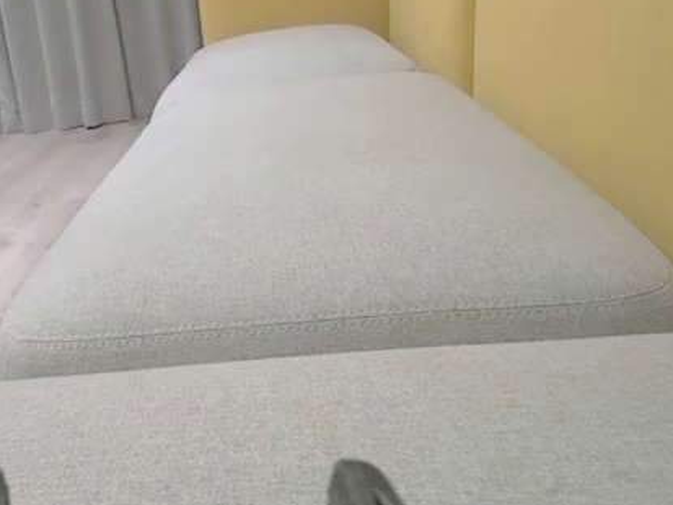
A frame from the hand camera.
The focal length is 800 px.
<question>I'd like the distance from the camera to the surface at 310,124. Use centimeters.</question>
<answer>The depth is 113.7 cm.</answer>
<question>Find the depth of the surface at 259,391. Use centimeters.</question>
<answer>41.0 cm from the camera.</answer>
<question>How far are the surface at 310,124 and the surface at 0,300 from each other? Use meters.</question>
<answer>roughly 0.882 m</answer>
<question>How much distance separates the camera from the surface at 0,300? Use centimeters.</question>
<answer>The depth is 164.8 cm.</answer>
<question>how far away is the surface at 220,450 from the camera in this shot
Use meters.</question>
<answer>Around 0.344 m.</answer>
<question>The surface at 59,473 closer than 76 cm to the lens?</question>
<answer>Yes.</answer>
